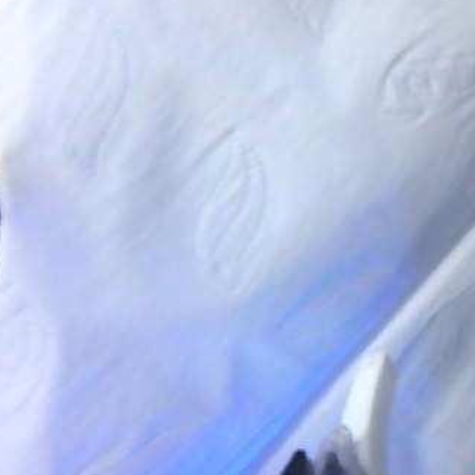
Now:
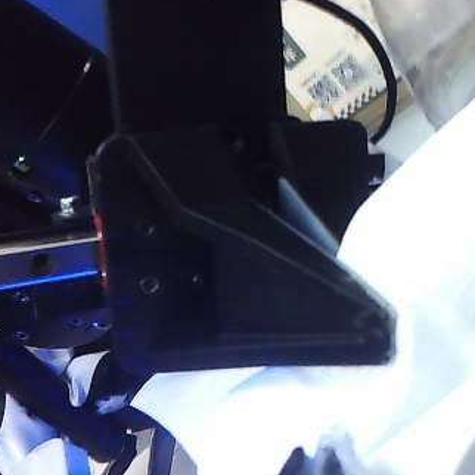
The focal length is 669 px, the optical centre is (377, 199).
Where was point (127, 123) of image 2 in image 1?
moved
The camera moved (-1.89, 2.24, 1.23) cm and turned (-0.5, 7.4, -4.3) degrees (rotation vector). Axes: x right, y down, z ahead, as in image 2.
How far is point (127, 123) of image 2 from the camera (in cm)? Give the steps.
Same point in image 1: it moved, so can't triangulate
Depth ≈ 14.6 cm
